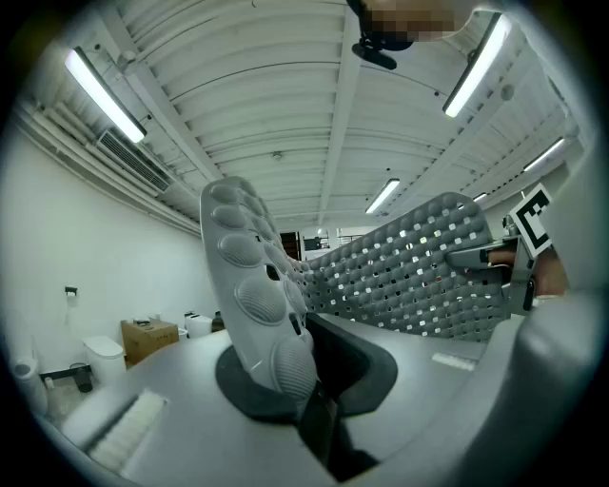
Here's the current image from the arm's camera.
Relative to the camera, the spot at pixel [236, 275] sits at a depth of seven centimetres.
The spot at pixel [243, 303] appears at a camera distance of six centimetres.
